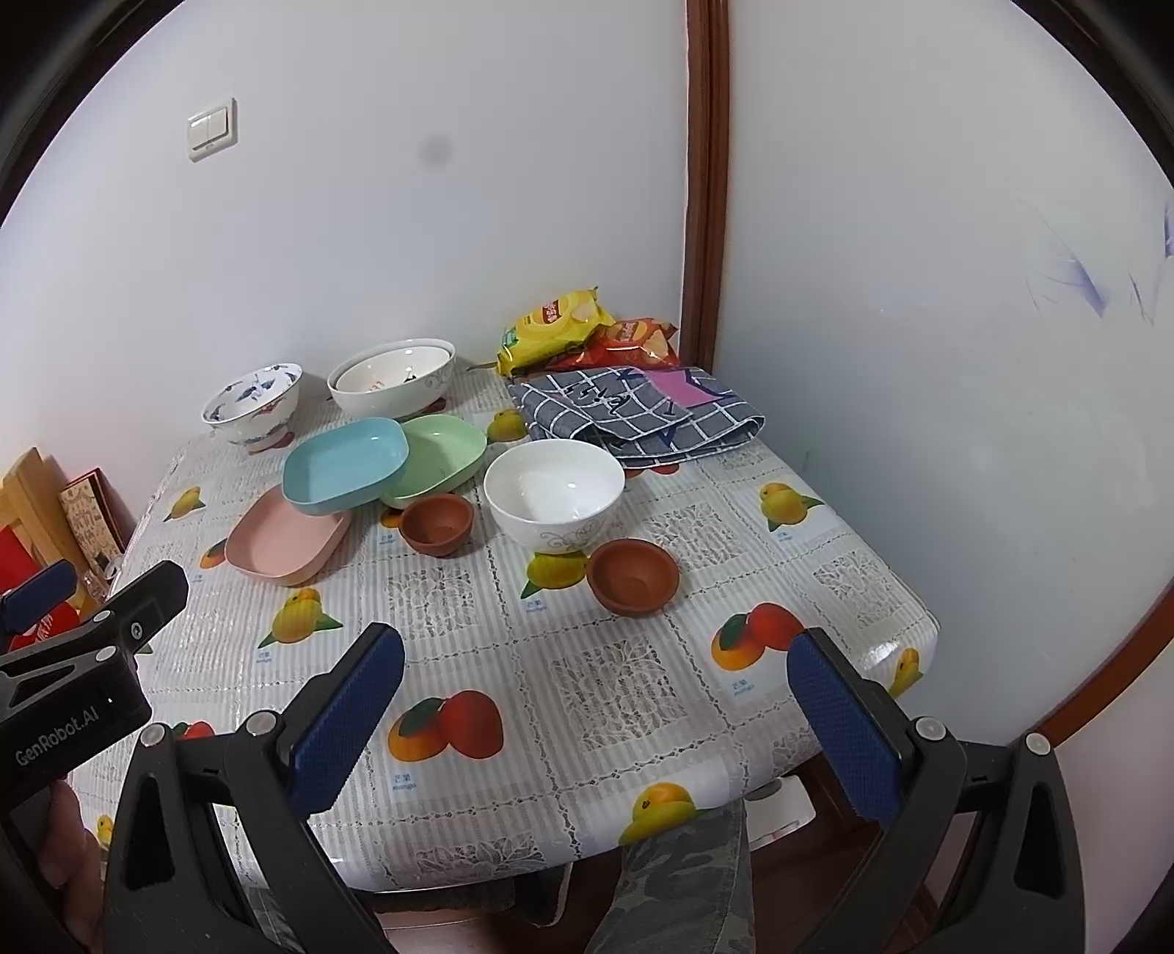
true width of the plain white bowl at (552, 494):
11.8 centimetres
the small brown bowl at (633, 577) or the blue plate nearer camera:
the small brown bowl
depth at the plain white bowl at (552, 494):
44.5 centimetres
